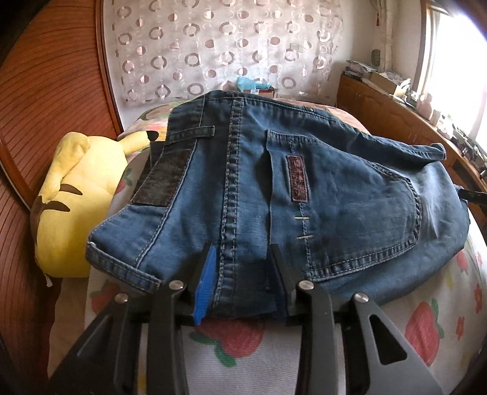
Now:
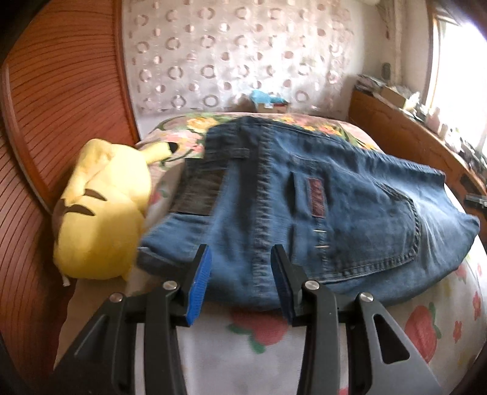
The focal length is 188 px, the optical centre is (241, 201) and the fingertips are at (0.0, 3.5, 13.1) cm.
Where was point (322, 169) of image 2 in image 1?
[303, 144]
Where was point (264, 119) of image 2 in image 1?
[237, 94]
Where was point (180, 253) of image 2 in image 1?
[130, 251]
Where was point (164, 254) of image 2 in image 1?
[112, 252]
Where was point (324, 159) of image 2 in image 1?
[306, 135]
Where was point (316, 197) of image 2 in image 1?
[296, 178]
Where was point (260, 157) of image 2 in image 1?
[229, 135]
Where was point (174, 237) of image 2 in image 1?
[127, 232]
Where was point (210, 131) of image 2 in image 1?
[175, 110]
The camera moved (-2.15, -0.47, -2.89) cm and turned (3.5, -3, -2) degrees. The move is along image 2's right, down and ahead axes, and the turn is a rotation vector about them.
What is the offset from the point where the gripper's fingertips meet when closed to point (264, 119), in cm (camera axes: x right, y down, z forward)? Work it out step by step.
Same point in image 1: (237, 94)
Lens distortion: too large to triangulate
Estimated depth: about 23.4 cm
Right of the camera: about 3.1 cm
Down from the camera: about -11.0 cm
Offset = (right, down, depth) - fingertips = (3.1, -11.0, 23.4) - (0.0, 3.5, 13.1) = (3.1, -14.5, 10.3) cm
Between the fingers? no
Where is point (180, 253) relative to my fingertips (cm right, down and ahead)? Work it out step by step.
Same point in image 1: (130, 251)
Lens distortion: too large to triangulate
Estimated depth: about 13.6 cm
Right of the camera: about -4.7 cm
Down from the camera: about 4.0 cm
Offset = (right, down, depth) - fingertips = (-4.7, 4.0, 13.6) - (0.0, 3.5, 13.1) = (-4.7, 0.5, 0.5) cm
Between the fingers? maybe
